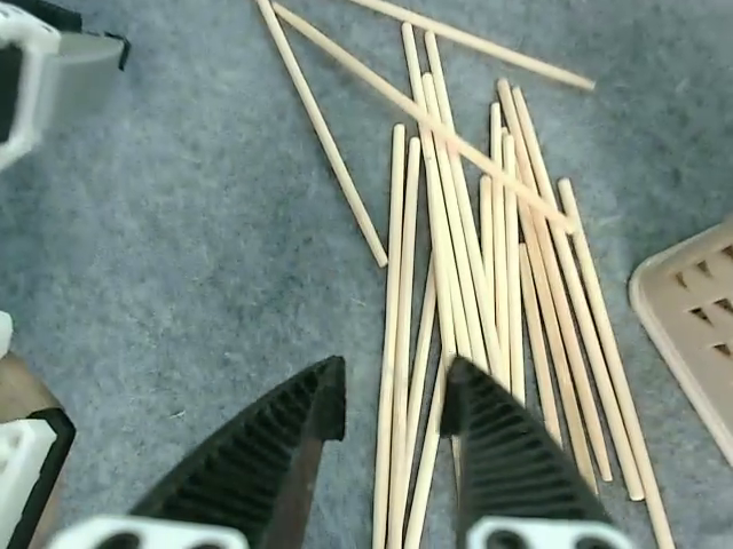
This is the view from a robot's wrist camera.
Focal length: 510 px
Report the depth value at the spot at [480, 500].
about 8 centimetres
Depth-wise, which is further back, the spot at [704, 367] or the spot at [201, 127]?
the spot at [201, 127]
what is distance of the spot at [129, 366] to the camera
about 22 centimetres
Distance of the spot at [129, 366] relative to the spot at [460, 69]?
about 21 centimetres
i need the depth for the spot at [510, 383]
about 22 centimetres
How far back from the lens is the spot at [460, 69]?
about 27 centimetres
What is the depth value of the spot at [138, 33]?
about 27 centimetres
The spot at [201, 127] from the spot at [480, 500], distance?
about 23 centimetres
